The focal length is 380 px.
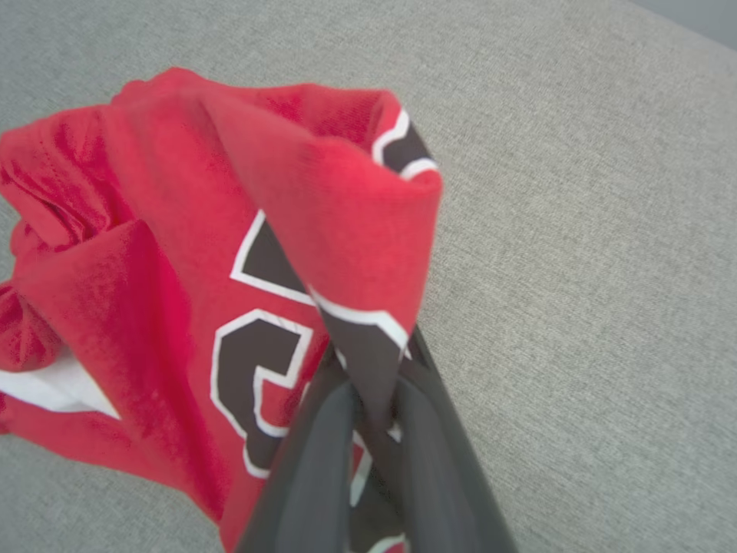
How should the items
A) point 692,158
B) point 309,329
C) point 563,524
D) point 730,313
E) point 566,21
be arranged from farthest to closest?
point 566,21 → point 692,158 → point 730,313 → point 563,524 → point 309,329

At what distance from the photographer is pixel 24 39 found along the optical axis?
22.6 centimetres

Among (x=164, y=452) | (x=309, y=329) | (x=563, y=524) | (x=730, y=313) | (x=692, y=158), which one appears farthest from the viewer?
(x=692, y=158)

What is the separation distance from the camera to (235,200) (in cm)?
10.5

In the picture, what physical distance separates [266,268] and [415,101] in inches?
6.02

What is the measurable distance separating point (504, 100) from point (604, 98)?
0.200 feet

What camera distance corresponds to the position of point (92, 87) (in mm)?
212

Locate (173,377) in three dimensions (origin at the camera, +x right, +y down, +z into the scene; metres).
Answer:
(-0.065, 0.034, 0.123)

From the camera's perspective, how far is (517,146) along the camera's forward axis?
201mm

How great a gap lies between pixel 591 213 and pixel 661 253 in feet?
0.125

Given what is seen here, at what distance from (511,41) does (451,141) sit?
0.090 m

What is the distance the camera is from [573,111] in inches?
8.30

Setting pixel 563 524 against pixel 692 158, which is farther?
pixel 692 158

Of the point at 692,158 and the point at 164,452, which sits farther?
the point at 692,158

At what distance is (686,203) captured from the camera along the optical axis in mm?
194

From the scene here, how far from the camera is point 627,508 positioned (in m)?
0.151

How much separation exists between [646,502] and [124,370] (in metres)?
0.204

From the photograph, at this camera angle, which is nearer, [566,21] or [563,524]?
[563,524]

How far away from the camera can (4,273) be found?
0.185 m

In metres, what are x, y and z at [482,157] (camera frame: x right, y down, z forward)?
(0.060, -0.063, 0.198)

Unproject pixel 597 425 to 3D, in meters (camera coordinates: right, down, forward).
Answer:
(0.097, 0.064, 0.159)

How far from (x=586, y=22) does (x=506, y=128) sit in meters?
0.117

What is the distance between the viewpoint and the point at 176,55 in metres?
0.218
